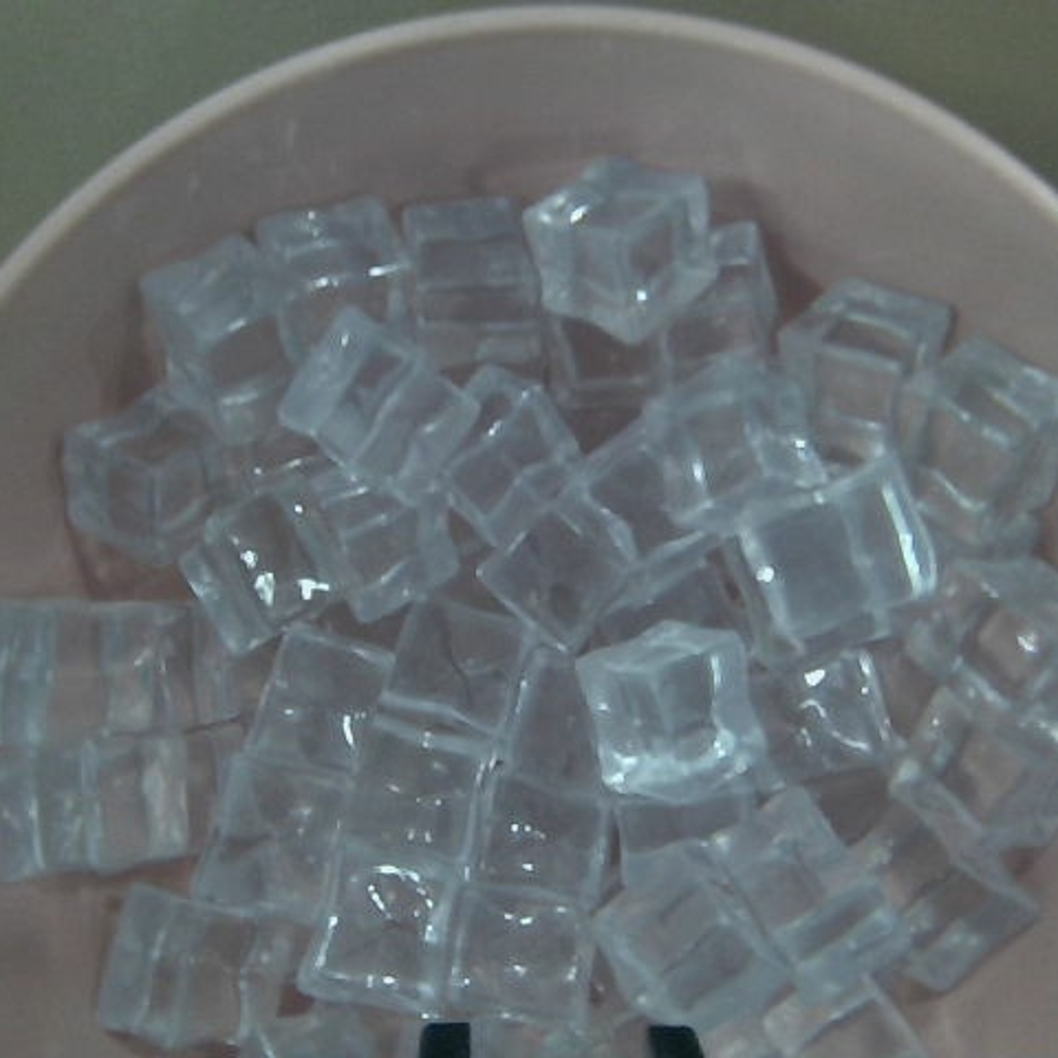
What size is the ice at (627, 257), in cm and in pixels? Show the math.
Real span ≈ 3.1 cm
Endpoints: (604, 158), (647, 336)
Span in pixels = √((647 - 604)² + (336 - 158)²) = 183 px
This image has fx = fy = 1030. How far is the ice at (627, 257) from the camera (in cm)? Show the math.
Distance from the camera = focal length · real span / span in pixels = 1030 · 3.1 / 183 = 17.4 cm
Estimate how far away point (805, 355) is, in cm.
18.1
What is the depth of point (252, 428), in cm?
18.3
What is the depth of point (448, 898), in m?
0.185
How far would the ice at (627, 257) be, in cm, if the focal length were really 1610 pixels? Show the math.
Distance from the camera = focal length · real span / span in pixels = 1610 · 3.1 / 183 = 27.3 cm
